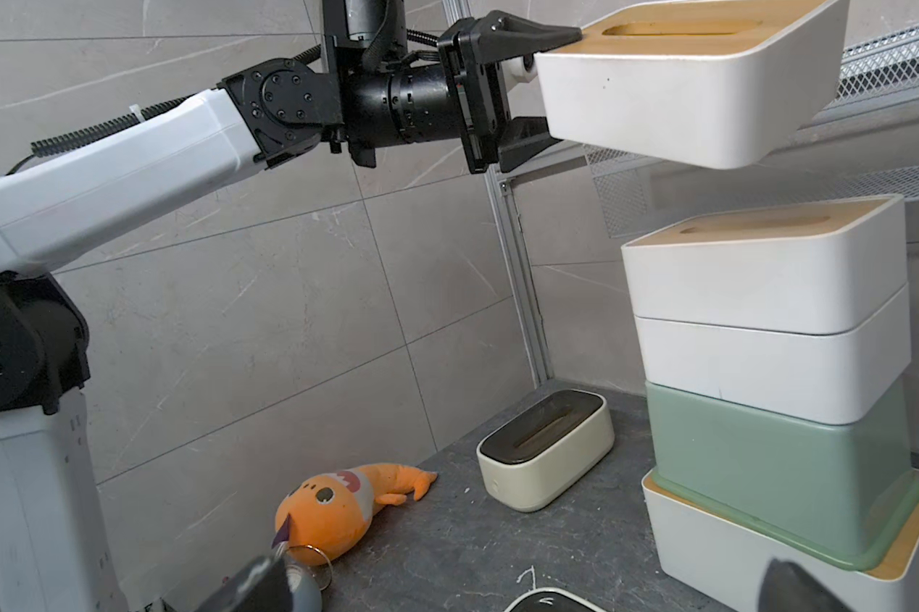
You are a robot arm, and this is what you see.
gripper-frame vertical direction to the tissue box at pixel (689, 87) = up
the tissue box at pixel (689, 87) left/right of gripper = right
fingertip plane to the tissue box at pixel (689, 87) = 8.7 inches
